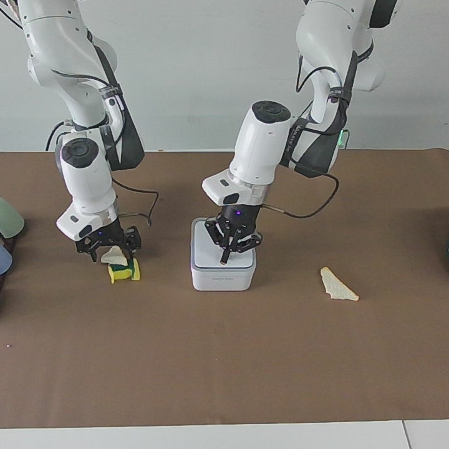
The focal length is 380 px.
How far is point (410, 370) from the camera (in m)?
0.85
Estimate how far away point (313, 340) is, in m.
0.89
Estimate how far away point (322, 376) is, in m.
0.84
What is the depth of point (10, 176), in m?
1.17
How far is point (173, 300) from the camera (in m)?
0.94
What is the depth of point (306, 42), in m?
0.75
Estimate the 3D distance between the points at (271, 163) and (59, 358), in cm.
62.9
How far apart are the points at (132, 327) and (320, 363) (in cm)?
43.7
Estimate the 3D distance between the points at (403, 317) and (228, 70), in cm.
126.5
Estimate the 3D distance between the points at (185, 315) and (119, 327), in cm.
15.7
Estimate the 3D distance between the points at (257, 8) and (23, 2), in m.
1.04
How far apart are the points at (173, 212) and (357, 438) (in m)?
0.70
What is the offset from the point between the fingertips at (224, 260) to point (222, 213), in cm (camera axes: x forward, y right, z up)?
-9.0, -0.5, 10.3
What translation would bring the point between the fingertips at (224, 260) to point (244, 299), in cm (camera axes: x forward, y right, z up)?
8.0, 5.2, -10.3
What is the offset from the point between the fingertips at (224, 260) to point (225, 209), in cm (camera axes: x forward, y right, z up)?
-10.2, -0.1, 11.0
